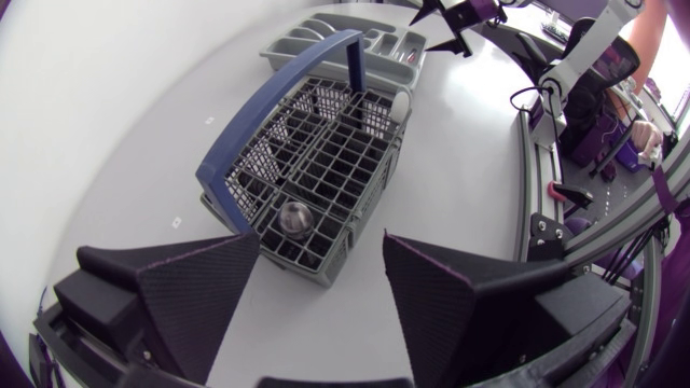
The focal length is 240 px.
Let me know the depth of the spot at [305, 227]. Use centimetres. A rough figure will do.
The spot at [305, 227] sits about 20 cm away.

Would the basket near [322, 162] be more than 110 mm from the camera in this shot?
Yep.

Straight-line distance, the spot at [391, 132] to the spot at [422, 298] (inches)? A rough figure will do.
Roughly 9 in.

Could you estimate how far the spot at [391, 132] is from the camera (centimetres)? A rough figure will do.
Estimated at 27 cm.

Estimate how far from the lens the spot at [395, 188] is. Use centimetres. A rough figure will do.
Its depth is about 36 cm.

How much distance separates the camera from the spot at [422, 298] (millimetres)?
Its depth is about 64 mm.

